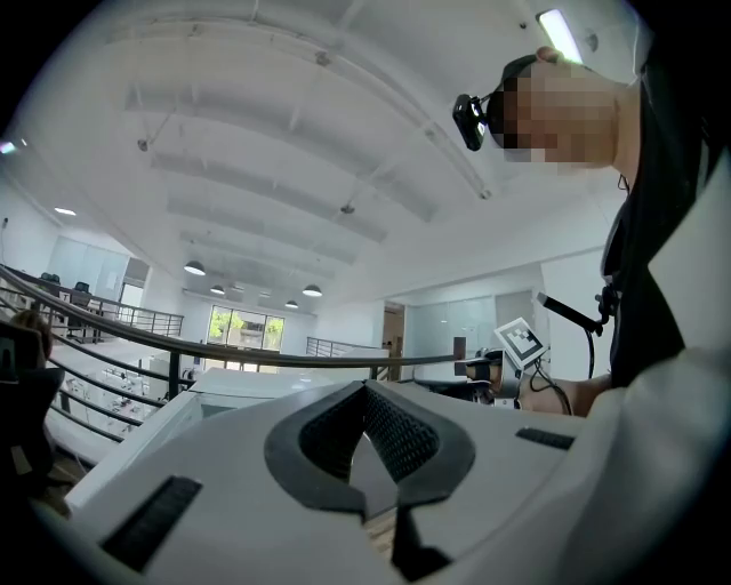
Measured from the camera, the surface at (x=323, y=261) sits behind the surface at (x=493, y=286) by 212 centimetres.
The camera sees the surface at (x=454, y=173) at a depth of 229 centimetres.
The surface at (x=391, y=313) is at a depth of 596 centimetres.
The surface at (x=302, y=162) has a depth from the camera of 246 centimetres.
As for the surface at (x=211, y=270) and the surface at (x=346, y=147), the farther away is the surface at (x=211, y=270).
The direct distance between the surface at (x=323, y=261) and the surface at (x=493, y=286) works out to 499 centimetres.
A straight line from the surface at (x=346, y=147) to the surface at (x=454, y=173) would be 174 centimetres long.
